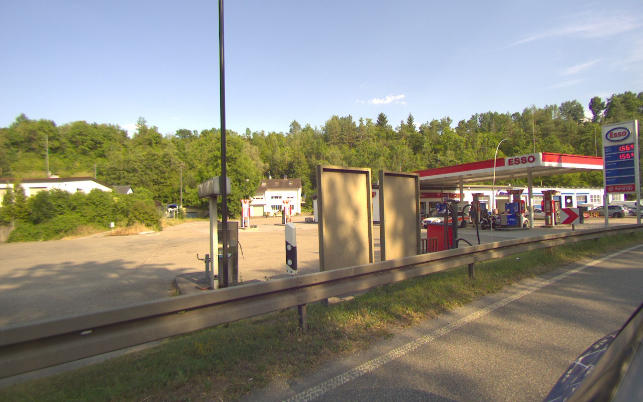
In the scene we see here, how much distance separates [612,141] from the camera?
72.1 ft

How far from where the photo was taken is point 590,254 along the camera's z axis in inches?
352

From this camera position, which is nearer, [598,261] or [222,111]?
[222,111]

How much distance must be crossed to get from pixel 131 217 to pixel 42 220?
35.9 feet

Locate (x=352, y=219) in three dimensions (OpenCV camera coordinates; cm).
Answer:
(61, 37, 570)

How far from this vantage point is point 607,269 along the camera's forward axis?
23.6 feet

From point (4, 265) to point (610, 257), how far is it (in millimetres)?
19720

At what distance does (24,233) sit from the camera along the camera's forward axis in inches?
1396

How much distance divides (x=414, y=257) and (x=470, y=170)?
18.6 meters

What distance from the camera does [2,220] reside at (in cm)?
3563

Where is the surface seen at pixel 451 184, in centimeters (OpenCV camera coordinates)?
(1633, -152, 4040)

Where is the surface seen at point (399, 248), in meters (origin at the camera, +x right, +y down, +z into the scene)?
(1.63, 0.96, 6.56)

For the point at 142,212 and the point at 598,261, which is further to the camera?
the point at 142,212

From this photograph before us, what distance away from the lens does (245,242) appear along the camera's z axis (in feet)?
64.9

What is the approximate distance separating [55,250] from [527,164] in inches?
1165

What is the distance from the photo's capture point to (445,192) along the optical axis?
109ft

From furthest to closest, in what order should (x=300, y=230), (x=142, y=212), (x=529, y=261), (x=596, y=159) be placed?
(x=142, y=212) → (x=596, y=159) → (x=529, y=261) → (x=300, y=230)

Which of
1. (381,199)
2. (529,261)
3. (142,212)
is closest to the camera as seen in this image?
(381,199)

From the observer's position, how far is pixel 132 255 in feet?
48.0

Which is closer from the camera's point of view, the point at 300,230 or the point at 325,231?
the point at 300,230

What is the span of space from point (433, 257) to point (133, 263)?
1122cm

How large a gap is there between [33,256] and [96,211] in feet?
92.4

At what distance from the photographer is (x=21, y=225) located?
36.0 meters
